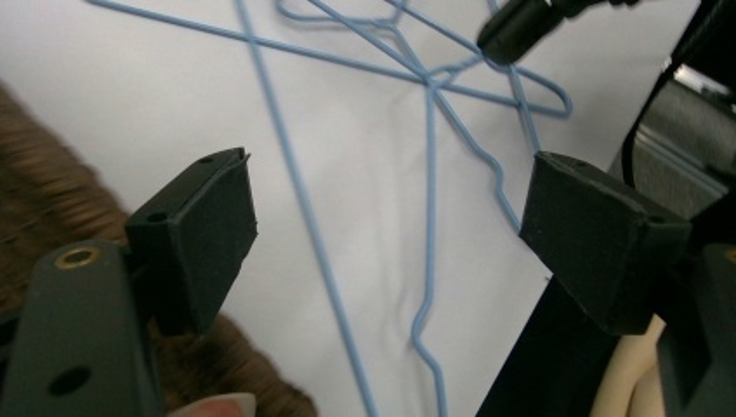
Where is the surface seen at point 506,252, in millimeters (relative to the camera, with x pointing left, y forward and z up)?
(-90, 247, -29)

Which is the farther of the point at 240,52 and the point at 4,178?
the point at 240,52

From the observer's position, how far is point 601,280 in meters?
0.08

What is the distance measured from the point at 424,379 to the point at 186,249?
17.0 cm

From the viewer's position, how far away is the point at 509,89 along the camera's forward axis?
311mm

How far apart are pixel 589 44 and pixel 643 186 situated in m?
1.02

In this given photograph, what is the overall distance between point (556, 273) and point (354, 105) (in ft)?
0.71

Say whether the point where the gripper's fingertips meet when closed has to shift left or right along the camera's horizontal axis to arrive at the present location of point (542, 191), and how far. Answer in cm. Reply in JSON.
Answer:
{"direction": "right", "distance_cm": 4.2}

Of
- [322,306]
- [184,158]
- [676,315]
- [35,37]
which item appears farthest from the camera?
[35,37]

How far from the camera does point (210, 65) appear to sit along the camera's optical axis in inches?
10.89

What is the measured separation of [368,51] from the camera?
307 mm

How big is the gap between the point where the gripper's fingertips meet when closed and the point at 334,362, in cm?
13.0

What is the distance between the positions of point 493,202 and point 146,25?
11.41 inches

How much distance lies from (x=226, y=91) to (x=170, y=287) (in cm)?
22.7

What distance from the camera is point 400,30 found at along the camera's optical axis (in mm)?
323

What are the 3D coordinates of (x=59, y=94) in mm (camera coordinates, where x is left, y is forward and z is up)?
(203, 246, 75)

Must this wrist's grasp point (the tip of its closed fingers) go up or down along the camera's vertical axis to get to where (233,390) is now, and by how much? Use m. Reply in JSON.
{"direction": "down", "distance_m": 0.047}

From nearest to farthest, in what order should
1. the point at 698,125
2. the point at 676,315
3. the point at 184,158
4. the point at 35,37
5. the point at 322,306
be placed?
the point at 676,315 < the point at 322,306 < the point at 184,158 < the point at 35,37 < the point at 698,125

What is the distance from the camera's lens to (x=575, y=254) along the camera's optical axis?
0.09 m

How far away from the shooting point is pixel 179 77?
0.27 metres

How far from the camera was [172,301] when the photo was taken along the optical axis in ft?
0.25

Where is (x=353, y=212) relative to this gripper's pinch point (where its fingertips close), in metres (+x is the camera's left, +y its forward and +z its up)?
(0.014, 0.134, -0.007)

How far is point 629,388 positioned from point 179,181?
30.7cm

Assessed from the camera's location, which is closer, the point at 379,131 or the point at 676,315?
the point at 676,315

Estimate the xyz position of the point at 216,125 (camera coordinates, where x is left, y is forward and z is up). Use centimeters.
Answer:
(10.3, 25.4, 5.6)

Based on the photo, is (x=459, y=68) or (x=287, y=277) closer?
(x=287, y=277)

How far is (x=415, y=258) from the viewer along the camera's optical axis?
235 mm
